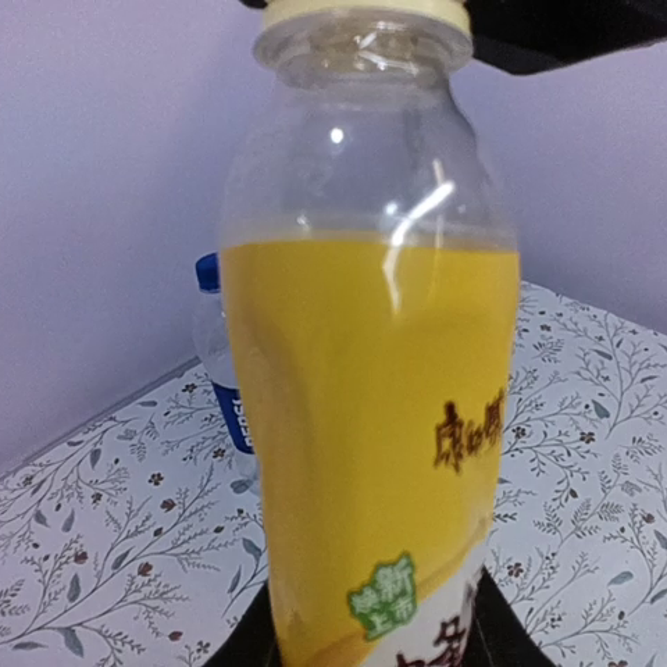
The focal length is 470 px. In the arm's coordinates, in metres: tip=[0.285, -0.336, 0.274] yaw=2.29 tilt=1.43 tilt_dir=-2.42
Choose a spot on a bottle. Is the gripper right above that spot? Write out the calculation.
Bottle: pixel (371, 257)
Going straight down, the gripper lands at: (379, 567)
Gap right in the picture ≈ 0.001 m
Gap up in the picture ≈ -0.006 m (measured parallel to the ground, though from here the point appears above the landing spot)
Picture right, in the arm's axes = (cos(yaw), sin(yaw)) = (cos(2.29), sin(2.29)) = (-0.659, 0.752)
Picture up, in the arm's axes = (-sin(yaw), cos(yaw)) = (-0.752, -0.659)
Move = gap right * picture right + gap up * picture up = 0.001 * (-0.659, 0.752) + (-0.006) * (-0.752, -0.659) = (0.004, 0.005) m
Target = tip + move = (0.285, -0.336) + (0.004, 0.005) = (0.289, -0.331) m
Length of the move = sqrt(0.004^2 + 0.005^2) = 0.006 m
Lined up (within 0.02 m)? 0.006 < 0.02, so yes
